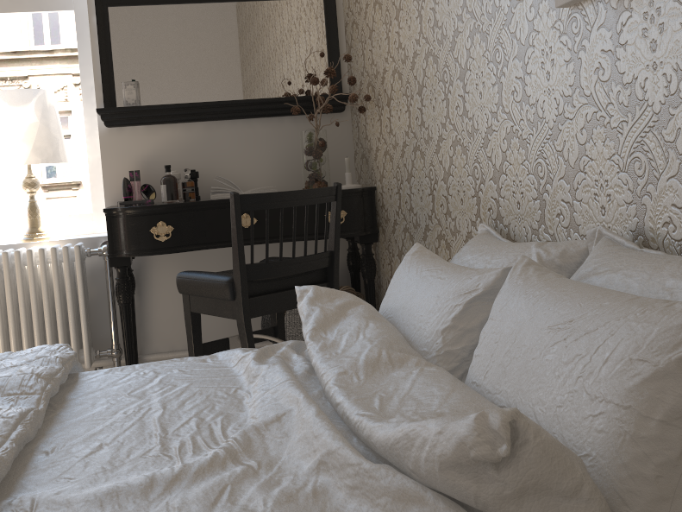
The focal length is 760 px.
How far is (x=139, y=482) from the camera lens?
106cm

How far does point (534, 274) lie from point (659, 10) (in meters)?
0.49

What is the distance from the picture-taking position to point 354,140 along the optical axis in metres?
3.43

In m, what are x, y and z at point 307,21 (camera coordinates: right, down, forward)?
(-0.15, -1.06, 3.37)

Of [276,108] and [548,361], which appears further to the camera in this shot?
[276,108]

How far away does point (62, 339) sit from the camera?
3.12 metres

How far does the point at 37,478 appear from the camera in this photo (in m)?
1.13

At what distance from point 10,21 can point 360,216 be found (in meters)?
1.84

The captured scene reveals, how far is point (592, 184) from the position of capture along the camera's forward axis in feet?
5.05

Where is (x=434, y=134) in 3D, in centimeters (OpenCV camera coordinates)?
(29, -39, 241)

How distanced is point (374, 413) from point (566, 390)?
0.94 ft

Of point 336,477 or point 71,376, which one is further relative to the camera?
point 71,376

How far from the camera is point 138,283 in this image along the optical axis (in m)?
3.32

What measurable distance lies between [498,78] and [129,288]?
175 cm

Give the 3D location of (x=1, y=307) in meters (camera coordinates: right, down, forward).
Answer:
(-1.39, 0.21, 3.06)

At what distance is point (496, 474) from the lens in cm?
82

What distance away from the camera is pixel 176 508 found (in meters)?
0.98

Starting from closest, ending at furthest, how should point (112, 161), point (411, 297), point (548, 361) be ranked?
point (548, 361) → point (411, 297) → point (112, 161)

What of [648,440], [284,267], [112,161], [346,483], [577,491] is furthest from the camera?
[112,161]

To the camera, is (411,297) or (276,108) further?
(276,108)

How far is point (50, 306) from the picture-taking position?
3.14 metres

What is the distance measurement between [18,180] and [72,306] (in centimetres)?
73

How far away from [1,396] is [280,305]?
1220mm
